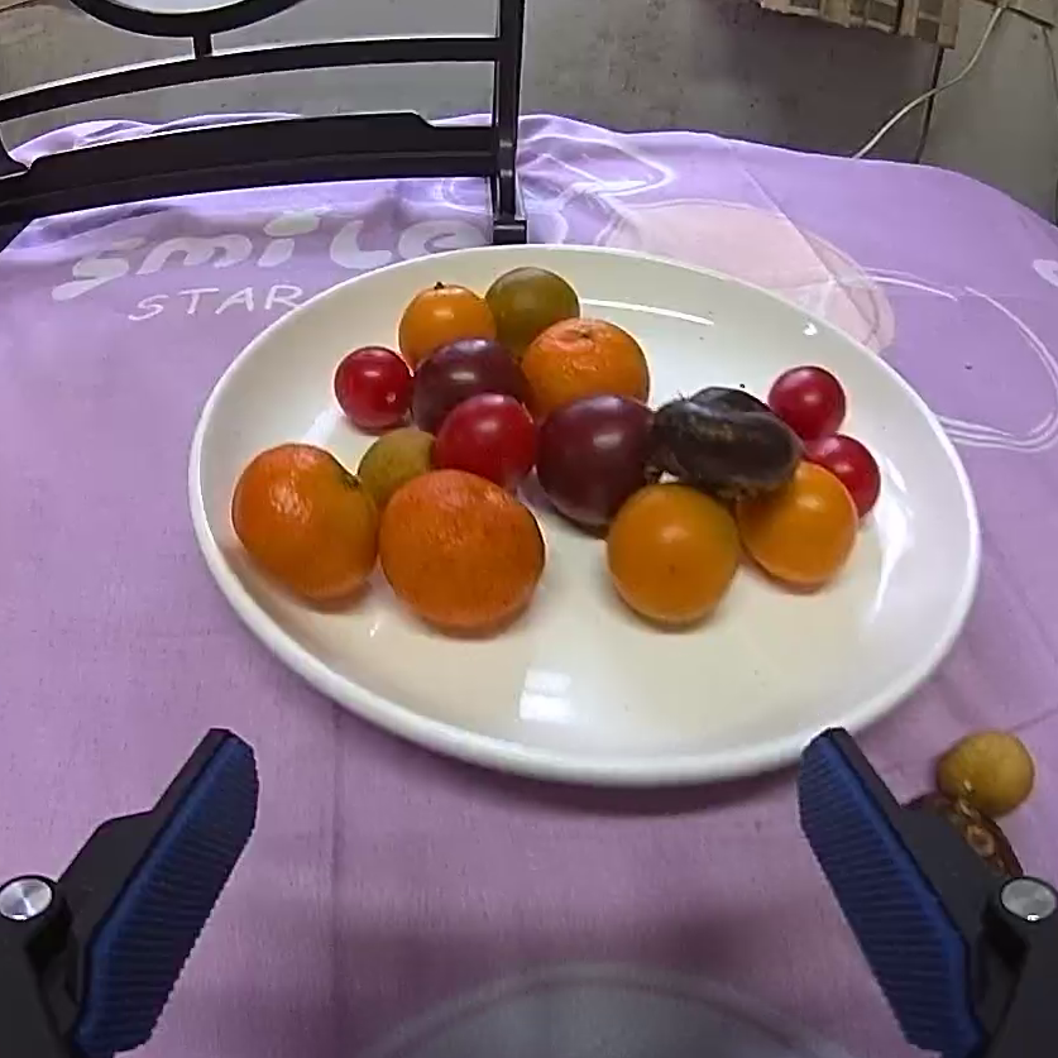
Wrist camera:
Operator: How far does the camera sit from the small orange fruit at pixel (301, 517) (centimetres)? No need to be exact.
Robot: 19
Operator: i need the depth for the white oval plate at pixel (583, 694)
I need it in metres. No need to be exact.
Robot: 0.20
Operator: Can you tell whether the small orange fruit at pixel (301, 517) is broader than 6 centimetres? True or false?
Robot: False.
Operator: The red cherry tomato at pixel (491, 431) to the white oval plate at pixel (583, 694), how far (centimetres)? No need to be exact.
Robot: 8
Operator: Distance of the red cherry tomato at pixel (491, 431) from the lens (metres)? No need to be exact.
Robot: 0.22
